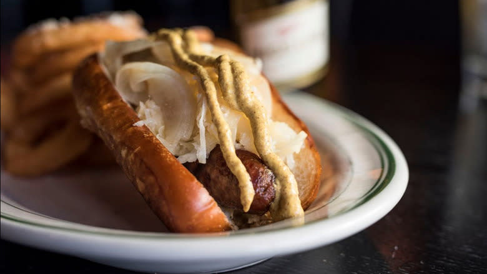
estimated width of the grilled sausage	2.7 centimeters
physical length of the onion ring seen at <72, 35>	9.0 centimeters
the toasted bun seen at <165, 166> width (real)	8.3 centimeters
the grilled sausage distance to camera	39.5 centimeters
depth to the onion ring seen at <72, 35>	57.9 centimeters
